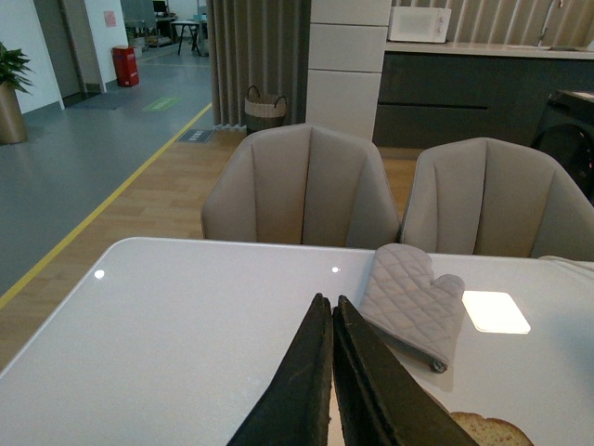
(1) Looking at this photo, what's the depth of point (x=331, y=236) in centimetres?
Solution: 92.6 centimetres
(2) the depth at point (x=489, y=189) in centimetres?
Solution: 86.4 centimetres
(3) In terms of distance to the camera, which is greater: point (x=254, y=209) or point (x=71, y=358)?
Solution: point (x=254, y=209)
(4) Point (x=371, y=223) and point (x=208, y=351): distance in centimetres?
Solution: 48.0 centimetres
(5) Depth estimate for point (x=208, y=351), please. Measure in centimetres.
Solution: 52.8 centimetres
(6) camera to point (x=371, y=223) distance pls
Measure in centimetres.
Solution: 85.4 centimetres
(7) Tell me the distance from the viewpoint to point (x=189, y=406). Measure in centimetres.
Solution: 45.1 centimetres
